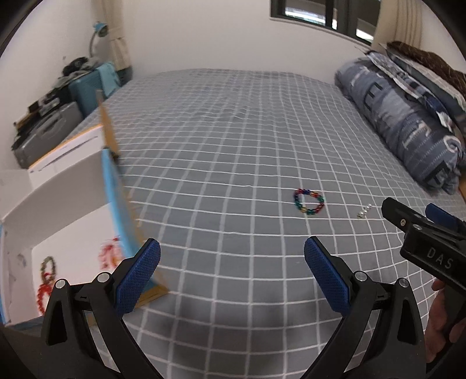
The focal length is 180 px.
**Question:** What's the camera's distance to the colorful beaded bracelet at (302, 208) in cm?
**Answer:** Approx. 31.7cm

